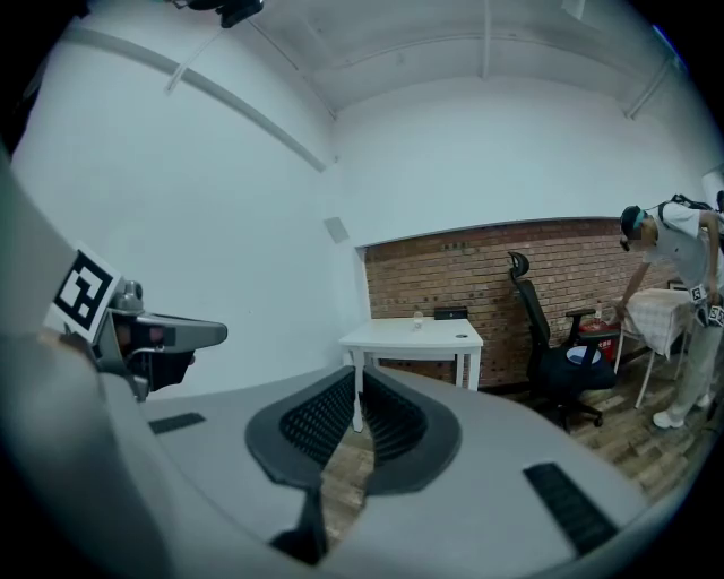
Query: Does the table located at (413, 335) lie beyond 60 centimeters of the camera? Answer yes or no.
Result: Yes.
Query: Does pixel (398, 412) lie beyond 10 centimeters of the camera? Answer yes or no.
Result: No.
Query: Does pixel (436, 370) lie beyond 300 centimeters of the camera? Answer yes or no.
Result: No.
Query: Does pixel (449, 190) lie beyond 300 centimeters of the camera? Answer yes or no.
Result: No.
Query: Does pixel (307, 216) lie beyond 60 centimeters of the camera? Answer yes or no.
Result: Yes.
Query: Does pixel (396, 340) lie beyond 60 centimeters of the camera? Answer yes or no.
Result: Yes.
